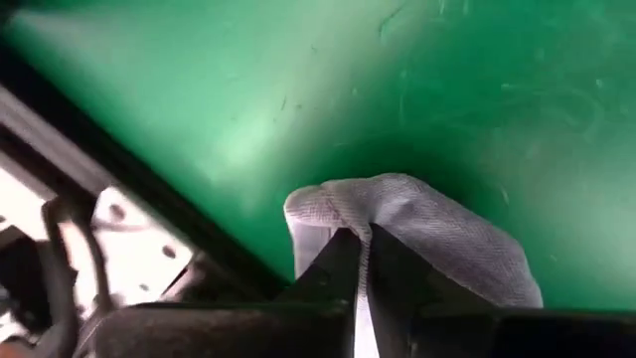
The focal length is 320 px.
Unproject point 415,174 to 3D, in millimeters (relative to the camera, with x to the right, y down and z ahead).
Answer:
(32, -3, 108)

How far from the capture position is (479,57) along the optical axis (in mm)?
83

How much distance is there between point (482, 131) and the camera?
9.3 cm

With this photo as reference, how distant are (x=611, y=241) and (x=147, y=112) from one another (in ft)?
0.570

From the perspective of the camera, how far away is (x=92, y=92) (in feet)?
0.459

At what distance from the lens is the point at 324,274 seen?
68mm

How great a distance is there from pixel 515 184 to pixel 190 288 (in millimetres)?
149

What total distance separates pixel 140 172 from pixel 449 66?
138 millimetres

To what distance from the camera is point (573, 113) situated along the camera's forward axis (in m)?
0.083

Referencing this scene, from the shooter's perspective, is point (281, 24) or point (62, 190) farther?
point (62, 190)

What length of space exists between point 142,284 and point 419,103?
0.531 ft

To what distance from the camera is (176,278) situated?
0.160 m

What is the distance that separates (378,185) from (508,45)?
0.171 ft

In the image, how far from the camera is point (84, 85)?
0.139 meters

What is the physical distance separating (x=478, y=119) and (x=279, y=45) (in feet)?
0.209

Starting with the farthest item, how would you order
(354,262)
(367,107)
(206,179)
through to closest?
1. (206,179)
2. (367,107)
3. (354,262)

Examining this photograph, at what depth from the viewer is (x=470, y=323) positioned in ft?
0.122

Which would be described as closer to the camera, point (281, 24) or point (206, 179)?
point (281, 24)

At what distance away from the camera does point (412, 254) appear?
7.8 cm

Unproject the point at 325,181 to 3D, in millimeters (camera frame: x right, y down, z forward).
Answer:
(2, 0, 116)

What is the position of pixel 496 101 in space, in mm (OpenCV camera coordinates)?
(48, -22, 87)

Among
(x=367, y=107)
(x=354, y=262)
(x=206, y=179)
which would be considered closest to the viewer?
(x=354, y=262)

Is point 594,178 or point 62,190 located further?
point 62,190
